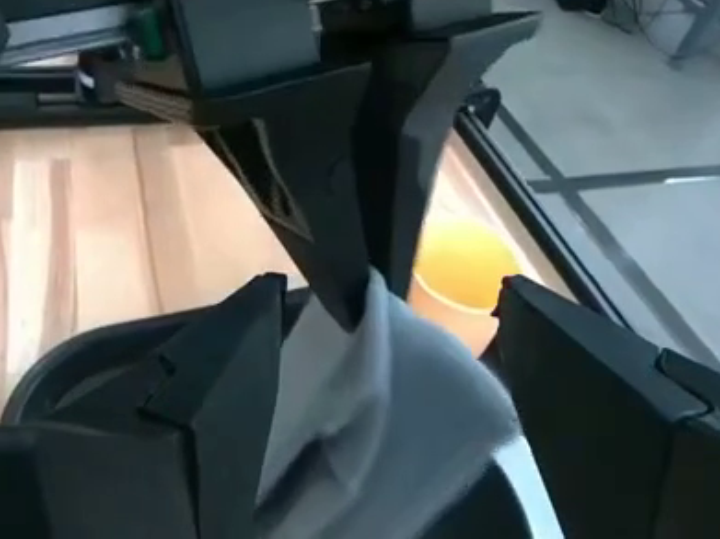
Question: What depth would a depth sensor at the camera report for the grey napkin at <396, 418> in cm? No need to be exact.
Answer: around 12 cm

Question: Give the vertical distance between the gripper's pointing direction and the grey napkin at <396, 418> in the hand-mounted camera view. Measure in cm. No need to be exact.
Answer: down by 3 cm

